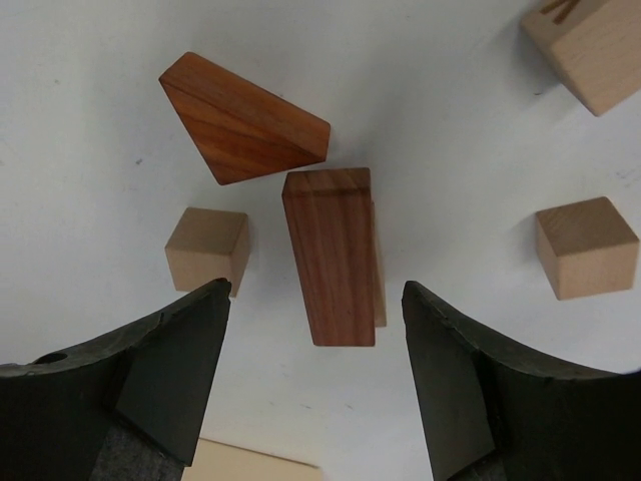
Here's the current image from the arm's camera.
> If the lined cube at column 207, row 246 and the reddish-brown oblong wooden block at column 328, row 202 traded places, would the reddish-brown oblong wooden block at column 328, row 202 end up to the right or left of the lined cube at column 207, row 246?
Left
> Which should a helper touch first if told to work through the objects from right to left in this photo, the lined cube at column 207, row 246 or the reddish-brown oblong wooden block at column 328, row 202?
The reddish-brown oblong wooden block
> Would you need to add to the pale wooden box at column 588, row 39's x-coordinate to reach the centre's x?
No
